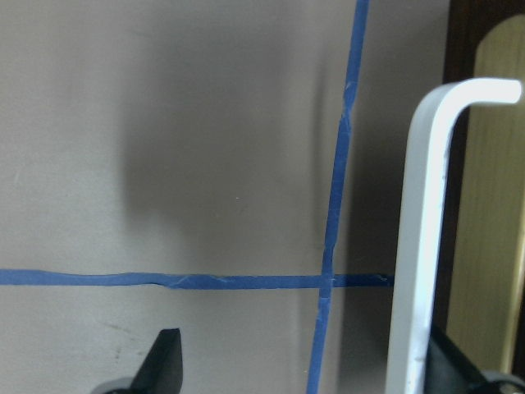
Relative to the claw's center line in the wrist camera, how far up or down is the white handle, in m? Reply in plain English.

Jog 0.092 m up.

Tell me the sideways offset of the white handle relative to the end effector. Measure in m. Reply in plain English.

It comes to 0.057 m right.

